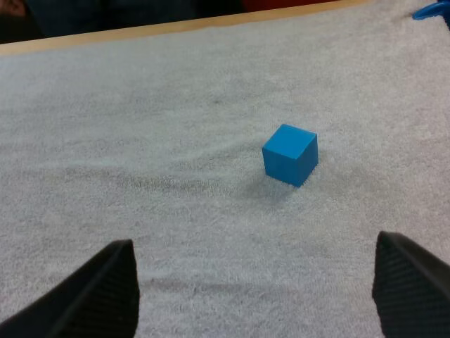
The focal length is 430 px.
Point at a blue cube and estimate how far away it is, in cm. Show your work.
Pixel: (290, 154)
Endpoints: (280, 180), (300, 128)
Size in the image = √((300 − 280)² + (180 − 128)²) = 56 px
Actual size ≈ 5.6 cm
Distance from the camera = focal length × actual size ÷ size in the image = 430 × 5.6 ÷ 56 = 43.0 cm
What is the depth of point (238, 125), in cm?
51.3
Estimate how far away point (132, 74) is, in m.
0.640
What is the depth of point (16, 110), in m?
0.634
